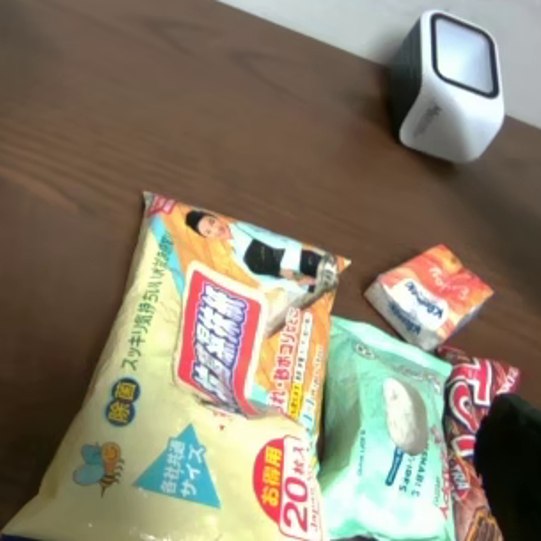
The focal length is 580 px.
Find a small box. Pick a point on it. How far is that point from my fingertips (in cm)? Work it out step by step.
Where the fingertips would meet: pixel (193, 427), depth ≈ 9.5 cm
Small box: pixel (430, 293), depth ≈ 35.8 cm
Ahead = object depth − fingertip depth = 35.8 − 9.5 = 26.3 cm
Right of the fingertips ≈ 14.5 cm
Down from the fingertips ≈ 1.0 cm
Straight-line distance = √(ahead² + right² + down²) = √(26.3² + 14.5² + 1.0²) = 30.0 cm
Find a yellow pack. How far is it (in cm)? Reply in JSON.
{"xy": [181, 467], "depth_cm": 21.3}
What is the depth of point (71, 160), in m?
0.368
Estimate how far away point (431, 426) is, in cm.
29.3
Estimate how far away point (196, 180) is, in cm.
39.7
